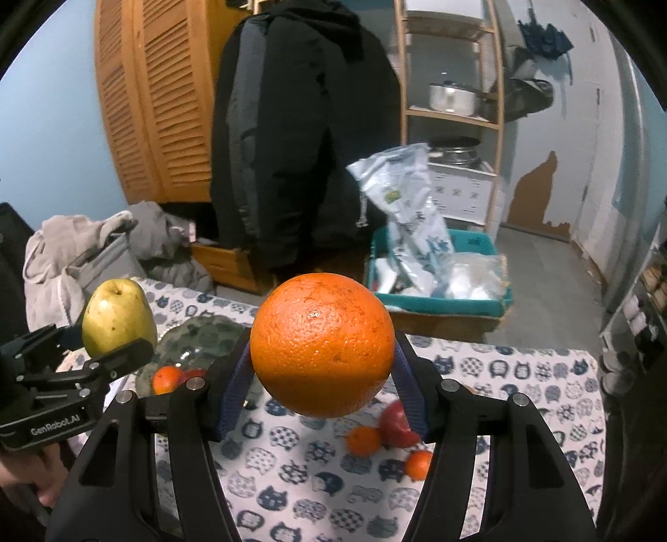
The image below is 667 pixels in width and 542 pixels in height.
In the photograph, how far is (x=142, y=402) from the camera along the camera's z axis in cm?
6.3

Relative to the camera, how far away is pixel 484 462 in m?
0.23

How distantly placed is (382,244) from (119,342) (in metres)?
0.66

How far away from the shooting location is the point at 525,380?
12.02 inches

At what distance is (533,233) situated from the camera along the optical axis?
1296 mm

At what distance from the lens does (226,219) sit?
718mm

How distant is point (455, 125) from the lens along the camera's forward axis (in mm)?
767

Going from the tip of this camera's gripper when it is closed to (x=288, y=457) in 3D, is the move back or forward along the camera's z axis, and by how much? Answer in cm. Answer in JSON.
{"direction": "forward", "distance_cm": 14.0}

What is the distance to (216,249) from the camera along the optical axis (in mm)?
971

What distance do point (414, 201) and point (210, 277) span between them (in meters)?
0.89

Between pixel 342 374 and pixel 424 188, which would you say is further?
pixel 424 188

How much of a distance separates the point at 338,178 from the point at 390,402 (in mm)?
499

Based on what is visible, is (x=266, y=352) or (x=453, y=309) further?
(x=453, y=309)

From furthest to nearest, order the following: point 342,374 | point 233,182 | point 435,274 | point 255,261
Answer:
point 255,261 > point 233,182 > point 435,274 > point 342,374

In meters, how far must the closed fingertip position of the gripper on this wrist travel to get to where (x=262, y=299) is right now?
0.96

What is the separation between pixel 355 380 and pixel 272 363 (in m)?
0.03

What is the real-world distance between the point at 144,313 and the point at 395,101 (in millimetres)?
842

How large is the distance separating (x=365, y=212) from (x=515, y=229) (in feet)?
4.67

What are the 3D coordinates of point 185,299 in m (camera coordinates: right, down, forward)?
(-0.314, 0.069, 0.530)

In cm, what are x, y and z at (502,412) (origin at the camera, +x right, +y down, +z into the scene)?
(6.0, 4.8, 6.0)

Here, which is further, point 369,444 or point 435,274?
point 435,274

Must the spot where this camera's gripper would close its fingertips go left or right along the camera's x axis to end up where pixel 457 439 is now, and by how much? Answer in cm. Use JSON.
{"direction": "right", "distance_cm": 3.4}

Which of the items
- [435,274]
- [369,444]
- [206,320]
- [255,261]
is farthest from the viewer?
[255,261]

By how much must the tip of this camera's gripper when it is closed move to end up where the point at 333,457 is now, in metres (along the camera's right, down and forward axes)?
(0.014, 0.216, 0.151)

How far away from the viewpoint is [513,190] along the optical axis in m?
1.21

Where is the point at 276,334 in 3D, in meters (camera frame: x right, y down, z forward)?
(-0.017, 0.024, 0.091)

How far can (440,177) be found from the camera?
0.64m
